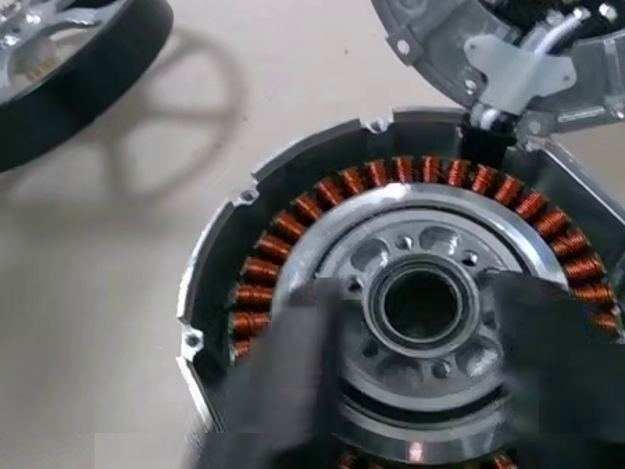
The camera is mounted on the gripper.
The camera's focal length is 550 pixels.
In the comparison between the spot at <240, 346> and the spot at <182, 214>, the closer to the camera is the spot at <240, 346>.
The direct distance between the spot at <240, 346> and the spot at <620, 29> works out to 98 millimetres.
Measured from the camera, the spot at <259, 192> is 122 millimetres away.
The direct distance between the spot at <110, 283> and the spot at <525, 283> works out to 104 millimetres.
